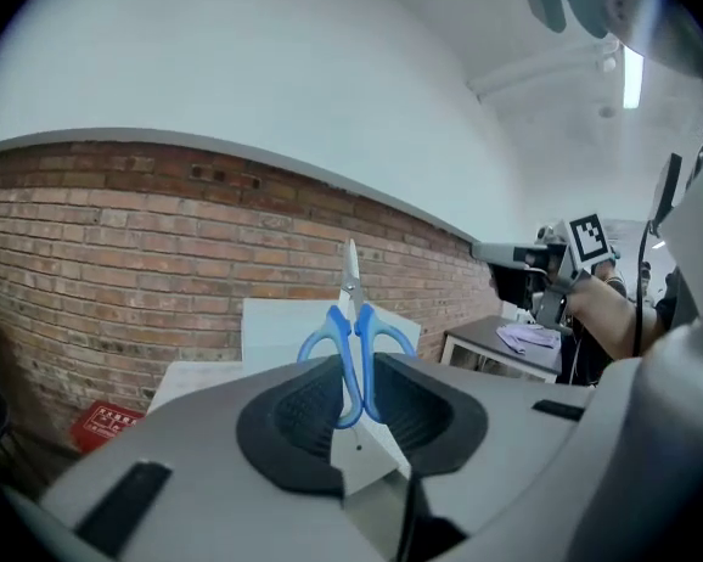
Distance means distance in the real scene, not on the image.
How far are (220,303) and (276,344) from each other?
387mm

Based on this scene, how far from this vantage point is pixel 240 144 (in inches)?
14.68

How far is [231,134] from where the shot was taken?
35.1 centimetres

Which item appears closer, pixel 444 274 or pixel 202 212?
pixel 202 212

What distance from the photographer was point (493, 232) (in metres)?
1.336

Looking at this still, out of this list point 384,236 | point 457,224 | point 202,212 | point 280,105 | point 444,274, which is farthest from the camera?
point 444,274

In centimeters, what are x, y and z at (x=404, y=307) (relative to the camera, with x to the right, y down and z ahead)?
(30.0, 15.0, 102.4)

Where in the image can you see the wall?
(119, 240)

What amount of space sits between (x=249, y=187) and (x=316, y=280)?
415mm

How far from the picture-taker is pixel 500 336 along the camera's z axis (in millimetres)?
1219

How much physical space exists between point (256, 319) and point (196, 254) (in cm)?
32.7

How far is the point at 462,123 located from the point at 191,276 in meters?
1.748

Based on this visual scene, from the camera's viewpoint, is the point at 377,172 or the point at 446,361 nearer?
the point at 377,172

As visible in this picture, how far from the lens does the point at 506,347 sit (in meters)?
1.017

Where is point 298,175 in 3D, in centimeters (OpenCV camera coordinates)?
(-19.6, -38.6, 60.3)

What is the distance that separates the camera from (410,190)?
0.718 meters

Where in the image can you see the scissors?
(354, 347)

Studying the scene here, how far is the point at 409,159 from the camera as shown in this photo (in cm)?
69.0

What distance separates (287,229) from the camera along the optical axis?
624 mm
